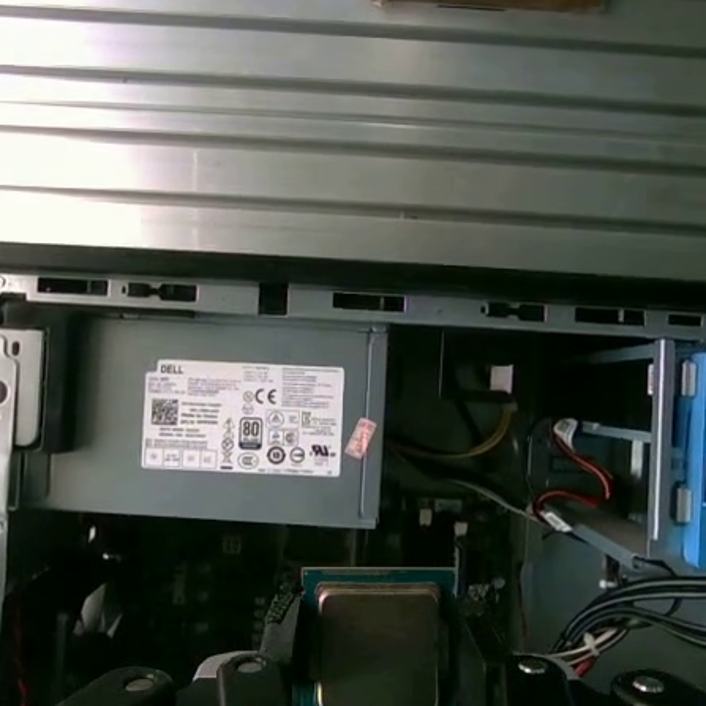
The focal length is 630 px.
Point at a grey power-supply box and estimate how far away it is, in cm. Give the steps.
Location: (214, 417)
Edges: (77, 410), (383, 428)
Size in the image = sqrt((383 - 77)**2 + (428 - 410)**2) = 307 px
Actual size ~ 12.0 cm
Distance = focal length * actual size / size in the image = 630 * 12.0 / 307 = 24.6 cm
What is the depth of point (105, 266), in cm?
23.3
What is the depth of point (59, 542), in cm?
29.3
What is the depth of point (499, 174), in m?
0.407
